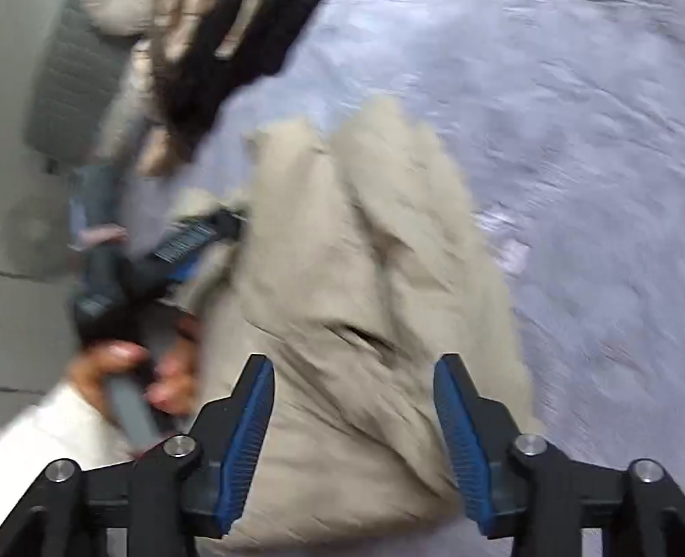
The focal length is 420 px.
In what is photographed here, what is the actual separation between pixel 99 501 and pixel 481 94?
11.20 inches

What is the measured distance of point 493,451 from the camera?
0.259 ft

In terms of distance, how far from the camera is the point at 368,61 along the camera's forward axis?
34.5 cm

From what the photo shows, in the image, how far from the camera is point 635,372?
15.5 cm

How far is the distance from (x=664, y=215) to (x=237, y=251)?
23.6 centimetres

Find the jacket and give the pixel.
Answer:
(362, 285)

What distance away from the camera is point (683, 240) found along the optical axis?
14.3cm

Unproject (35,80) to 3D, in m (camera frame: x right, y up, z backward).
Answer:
(-1.518, 0.945, -1.475)

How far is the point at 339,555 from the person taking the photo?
0.242 m

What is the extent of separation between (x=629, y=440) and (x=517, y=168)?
0.532ft

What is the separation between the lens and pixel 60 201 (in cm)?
194.2

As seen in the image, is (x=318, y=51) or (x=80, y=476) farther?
(x=318, y=51)

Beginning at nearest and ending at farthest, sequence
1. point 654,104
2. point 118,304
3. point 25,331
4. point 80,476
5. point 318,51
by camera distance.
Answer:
point 80,476, point 654,104, point 118,304, point 318,51, point 25,331

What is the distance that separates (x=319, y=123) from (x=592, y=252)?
0.304 meters

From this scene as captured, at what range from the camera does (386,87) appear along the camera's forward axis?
323 millimetres

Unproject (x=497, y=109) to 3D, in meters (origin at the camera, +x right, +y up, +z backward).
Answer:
(0.098, 0.106, -0.238)

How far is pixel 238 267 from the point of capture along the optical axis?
25.0cm

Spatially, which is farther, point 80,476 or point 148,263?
point 148,263
